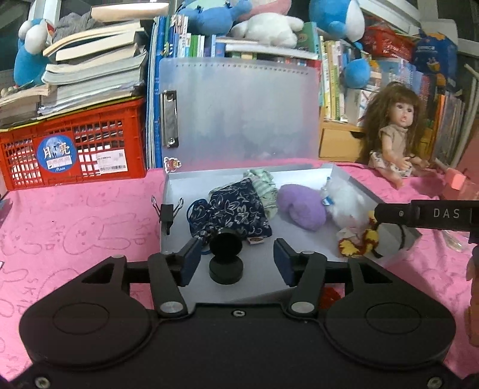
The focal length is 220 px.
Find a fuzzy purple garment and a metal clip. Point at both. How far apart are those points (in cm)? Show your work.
Fuzzy purple garment: at (300, 201), depth ≈ 27.1 cm
Metal clip: at (170, 141), depth ≈ 36.2 cm
Difference in the image plane ≈ 21.5 cm
Depth difference = 36.2 - 27.1 = 9.1 cm
Straight-line distance = √(difference in the image plane² + depth difference²) = √(21.5² + 9.1²) = 23.3 cm
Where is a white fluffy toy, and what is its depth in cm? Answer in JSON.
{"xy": [270, 29], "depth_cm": 39.3}
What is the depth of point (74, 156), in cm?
33.9
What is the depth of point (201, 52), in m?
0.35
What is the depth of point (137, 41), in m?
0.29
